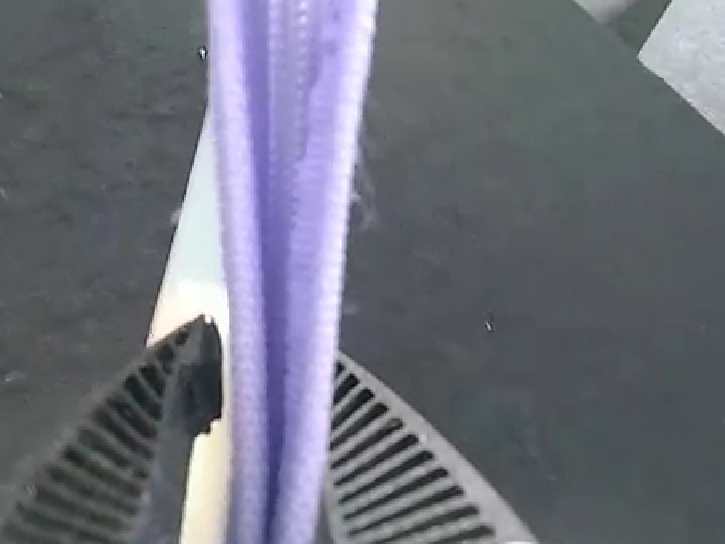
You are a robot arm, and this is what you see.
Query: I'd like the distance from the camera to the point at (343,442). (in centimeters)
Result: 10.5 centimeters
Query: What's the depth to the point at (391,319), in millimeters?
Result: 300 millimeters
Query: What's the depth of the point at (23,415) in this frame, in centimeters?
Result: 24.1 centimeters
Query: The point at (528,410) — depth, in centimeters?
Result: 29.6 centimeters
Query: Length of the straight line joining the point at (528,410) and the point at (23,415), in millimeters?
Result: 189 millimeters
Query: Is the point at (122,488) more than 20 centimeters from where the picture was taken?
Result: Nope
